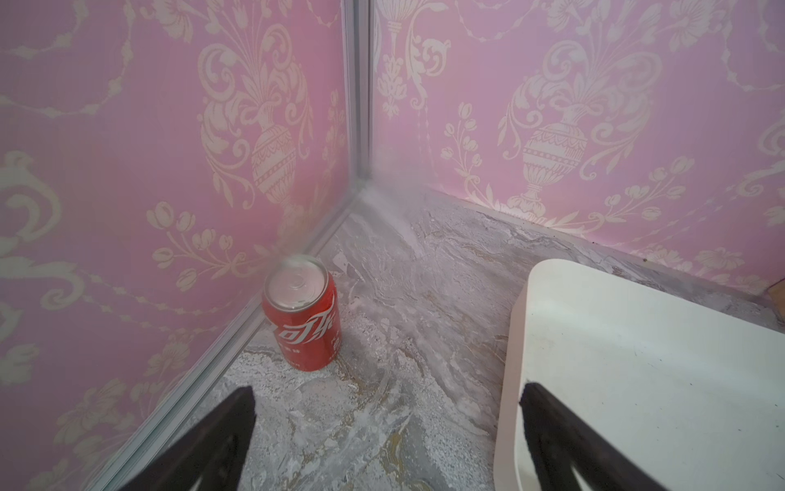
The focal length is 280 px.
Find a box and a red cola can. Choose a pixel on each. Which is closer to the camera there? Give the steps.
Box: at (637, 361), depth: about 32.5 cm
Red cola can: at (304, 314), depth: about 22.1 cm
Comparison: 22.1 < 32.5
Answer: red cola can
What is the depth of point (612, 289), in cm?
32.0
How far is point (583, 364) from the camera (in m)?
0.319
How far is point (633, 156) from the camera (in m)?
0.382
